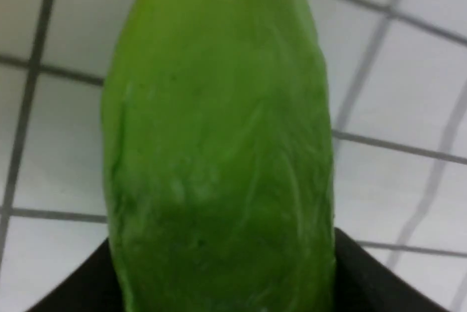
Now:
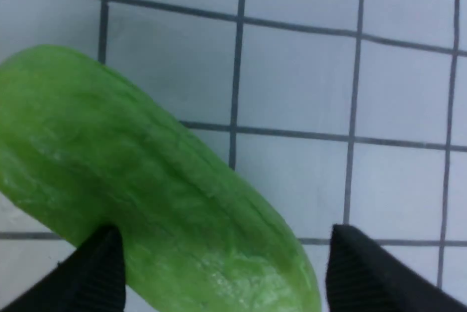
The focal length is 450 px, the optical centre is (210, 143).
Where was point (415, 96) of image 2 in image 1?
out of view
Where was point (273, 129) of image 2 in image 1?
out of view
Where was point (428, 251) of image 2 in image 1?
out of view
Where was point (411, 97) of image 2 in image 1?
out of view
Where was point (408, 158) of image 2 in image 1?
out of view
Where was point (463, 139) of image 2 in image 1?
out of view
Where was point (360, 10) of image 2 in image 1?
out of view
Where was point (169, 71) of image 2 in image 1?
out of view
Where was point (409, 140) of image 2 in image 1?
out of view
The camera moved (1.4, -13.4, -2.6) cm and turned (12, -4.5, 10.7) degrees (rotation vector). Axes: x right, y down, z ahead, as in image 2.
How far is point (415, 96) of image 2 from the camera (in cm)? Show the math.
In image 1: out of view, so can't triangulate
Estimated depth: about 24.2 cm
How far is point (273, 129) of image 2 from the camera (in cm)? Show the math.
In image 1: out of view, so can't triangulate
Estimated depth: about 22.0 cm
